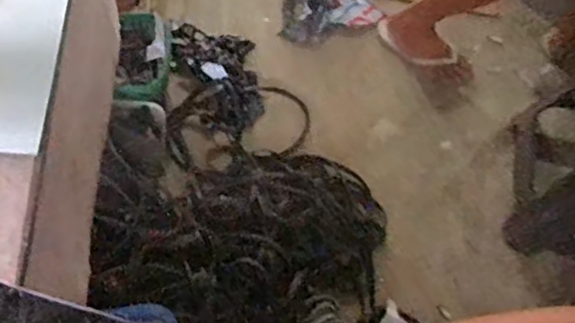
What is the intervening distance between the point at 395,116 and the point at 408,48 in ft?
0.60

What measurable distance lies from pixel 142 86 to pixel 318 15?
1.837 feet

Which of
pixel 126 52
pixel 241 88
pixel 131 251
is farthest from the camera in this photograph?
pixel 241 88

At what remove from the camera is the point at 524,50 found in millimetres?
1747

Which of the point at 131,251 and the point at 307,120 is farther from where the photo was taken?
the point at 307,120

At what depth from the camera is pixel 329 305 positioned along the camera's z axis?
4.706ft

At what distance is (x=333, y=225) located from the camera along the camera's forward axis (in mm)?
1469

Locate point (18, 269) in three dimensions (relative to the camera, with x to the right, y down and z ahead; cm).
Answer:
(-27.4, 11.0, 62.5)

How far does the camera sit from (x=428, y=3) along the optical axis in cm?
158.1

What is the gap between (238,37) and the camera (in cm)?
167.3

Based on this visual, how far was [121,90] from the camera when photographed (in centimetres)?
146.1

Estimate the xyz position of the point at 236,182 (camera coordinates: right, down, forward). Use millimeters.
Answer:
(-124, 48, 1507)

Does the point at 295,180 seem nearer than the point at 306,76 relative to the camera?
Yes

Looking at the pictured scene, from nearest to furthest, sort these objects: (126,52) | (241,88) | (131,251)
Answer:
(131,251), (126,52), (241,88)

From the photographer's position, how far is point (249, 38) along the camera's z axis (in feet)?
5.65

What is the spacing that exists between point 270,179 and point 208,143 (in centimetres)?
18.8

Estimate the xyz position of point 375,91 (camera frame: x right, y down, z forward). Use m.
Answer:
(0.228, -0.191, 1.726)

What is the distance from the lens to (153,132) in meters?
1.50

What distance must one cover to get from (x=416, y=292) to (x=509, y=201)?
0.35 metres

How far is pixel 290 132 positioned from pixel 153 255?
515mm

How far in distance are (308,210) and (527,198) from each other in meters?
0.51

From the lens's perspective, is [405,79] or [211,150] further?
[405,79]

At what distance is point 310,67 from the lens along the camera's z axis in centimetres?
171.8
